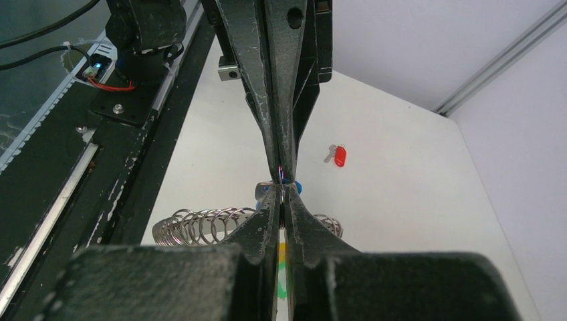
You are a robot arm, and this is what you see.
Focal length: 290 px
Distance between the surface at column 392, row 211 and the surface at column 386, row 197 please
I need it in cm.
~2.9 centimetres
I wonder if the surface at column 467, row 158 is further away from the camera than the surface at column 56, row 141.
yes
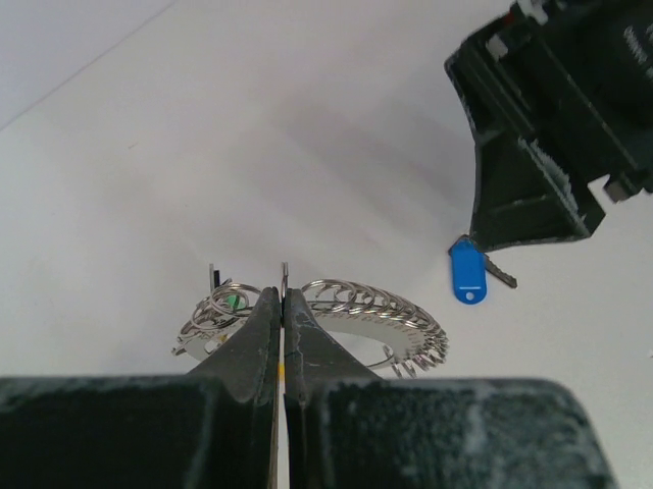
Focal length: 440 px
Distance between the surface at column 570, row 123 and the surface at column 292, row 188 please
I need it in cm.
~24.2 centimetres
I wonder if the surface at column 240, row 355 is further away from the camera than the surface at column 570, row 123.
no
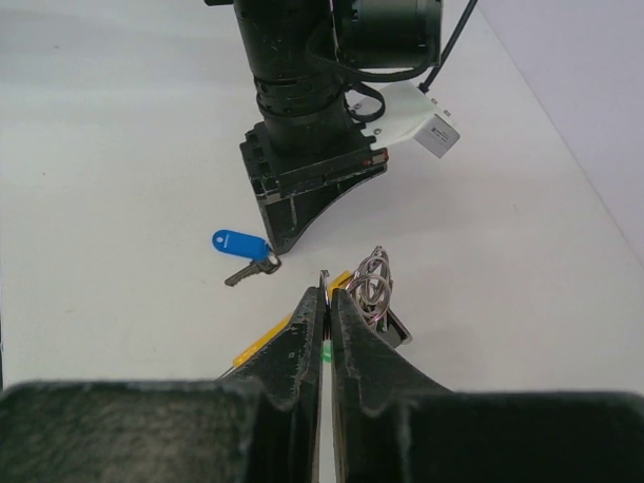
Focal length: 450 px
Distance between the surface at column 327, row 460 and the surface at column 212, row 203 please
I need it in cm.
~34.5 centimetres
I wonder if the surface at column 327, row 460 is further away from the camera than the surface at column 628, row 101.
no
